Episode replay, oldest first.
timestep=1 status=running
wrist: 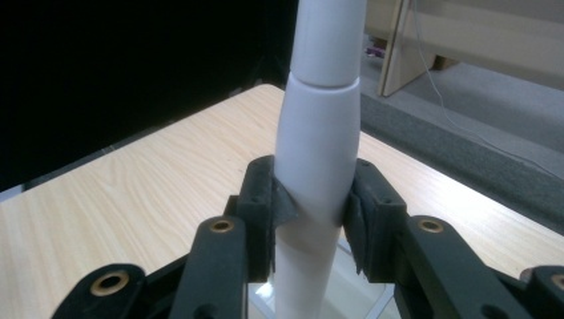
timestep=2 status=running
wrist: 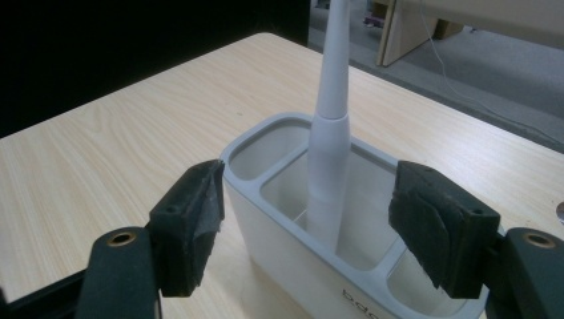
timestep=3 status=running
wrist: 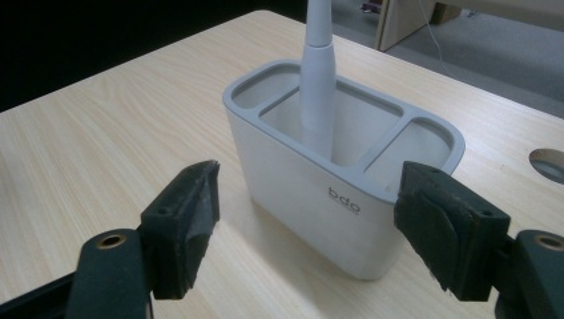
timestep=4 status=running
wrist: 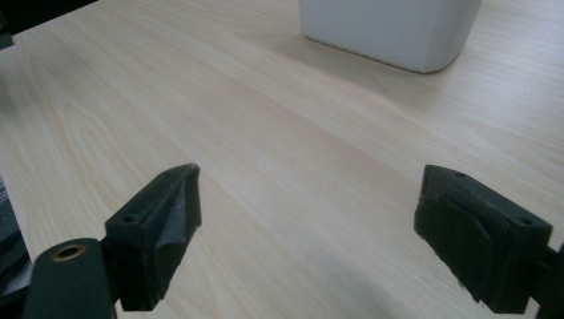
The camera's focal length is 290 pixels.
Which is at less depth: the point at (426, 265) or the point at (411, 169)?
point at (426, 265)
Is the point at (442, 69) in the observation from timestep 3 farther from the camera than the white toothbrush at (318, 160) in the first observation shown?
yes
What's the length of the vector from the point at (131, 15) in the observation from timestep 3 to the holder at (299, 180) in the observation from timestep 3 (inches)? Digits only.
25.4
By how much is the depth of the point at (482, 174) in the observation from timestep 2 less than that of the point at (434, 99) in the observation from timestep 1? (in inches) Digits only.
62.8
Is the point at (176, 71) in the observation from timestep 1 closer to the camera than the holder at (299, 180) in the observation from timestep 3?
no
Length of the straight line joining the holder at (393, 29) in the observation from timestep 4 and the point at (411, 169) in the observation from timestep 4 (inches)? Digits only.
4.4
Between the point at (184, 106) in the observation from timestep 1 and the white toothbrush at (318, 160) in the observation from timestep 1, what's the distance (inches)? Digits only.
30.8
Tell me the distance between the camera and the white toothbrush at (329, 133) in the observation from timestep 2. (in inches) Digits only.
5.7
